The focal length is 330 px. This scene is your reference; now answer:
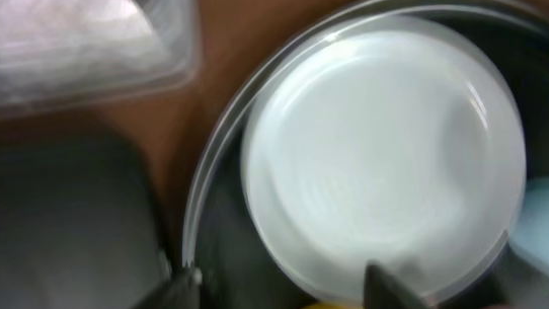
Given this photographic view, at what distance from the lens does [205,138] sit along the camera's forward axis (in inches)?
9.09

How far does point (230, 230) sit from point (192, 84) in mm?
105

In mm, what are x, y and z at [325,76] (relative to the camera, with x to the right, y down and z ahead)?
(34, -52, 220)

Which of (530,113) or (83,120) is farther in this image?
(530,113)

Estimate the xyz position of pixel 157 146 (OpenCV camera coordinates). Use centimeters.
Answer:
(-8.0, -0.5, 22.8)

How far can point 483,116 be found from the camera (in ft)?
0.730

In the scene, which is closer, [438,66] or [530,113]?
[438,66]

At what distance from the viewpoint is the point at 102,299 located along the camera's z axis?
0.745 feet

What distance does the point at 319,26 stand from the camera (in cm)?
22.9

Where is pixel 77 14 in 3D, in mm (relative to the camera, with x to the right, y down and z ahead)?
(-129, -92, 220)

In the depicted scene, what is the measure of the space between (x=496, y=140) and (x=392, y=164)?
7.1cm

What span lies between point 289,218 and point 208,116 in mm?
90

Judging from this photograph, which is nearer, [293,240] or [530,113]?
[293,240]

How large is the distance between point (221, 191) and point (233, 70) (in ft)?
0.278

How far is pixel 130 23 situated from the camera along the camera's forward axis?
0.223m

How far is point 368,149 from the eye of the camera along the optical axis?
0.234 meters

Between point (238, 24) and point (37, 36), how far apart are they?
0.130 metres

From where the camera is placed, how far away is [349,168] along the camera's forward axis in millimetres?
234

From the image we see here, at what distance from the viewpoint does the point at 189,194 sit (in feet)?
0.745

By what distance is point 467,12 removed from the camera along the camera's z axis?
0.220 meters
